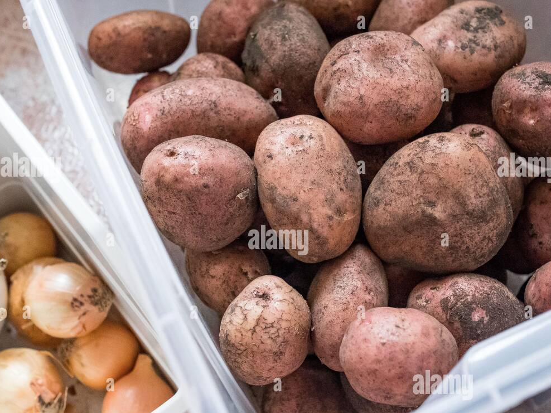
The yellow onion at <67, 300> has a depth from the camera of 70.1 cm.
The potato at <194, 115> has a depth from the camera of 64.6 cm.
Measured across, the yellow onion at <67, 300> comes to 5.8 cm.
